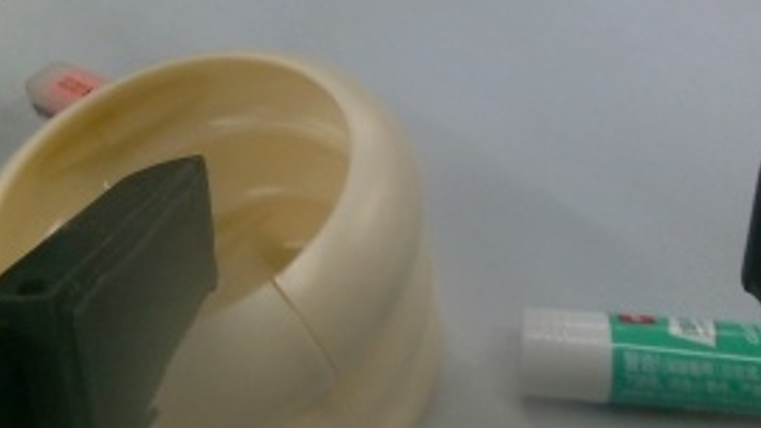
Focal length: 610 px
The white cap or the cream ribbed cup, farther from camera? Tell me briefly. The white cap is the farther one.
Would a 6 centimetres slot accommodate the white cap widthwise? yes
